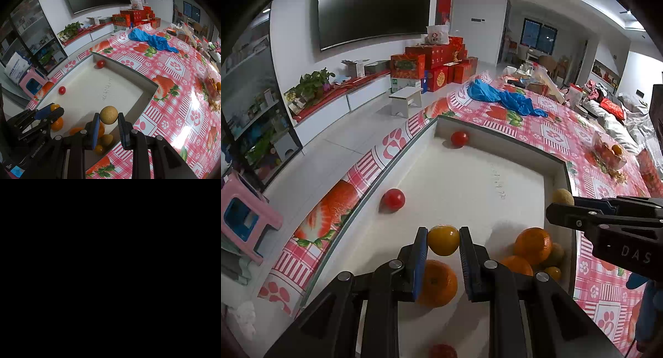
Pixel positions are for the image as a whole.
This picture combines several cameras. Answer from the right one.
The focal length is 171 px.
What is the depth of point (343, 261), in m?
0.129
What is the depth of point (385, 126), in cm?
124.9
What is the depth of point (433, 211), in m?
0.181
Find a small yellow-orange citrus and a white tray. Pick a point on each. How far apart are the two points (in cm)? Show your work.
Small yellow-orange citrus: at (443, 240), depth ≈ 10.8 cm
White tray: at (470, 182), depth ≈ 20.9 cm
Gap in the image plane ≈ 5.3 cm
Depth gap = 20.9 - 10.8 = 10.1 cm
Total distance = √(gap in the image plane² + depth gap²) = √(5.3² + 10.1²) = 11.4 cm
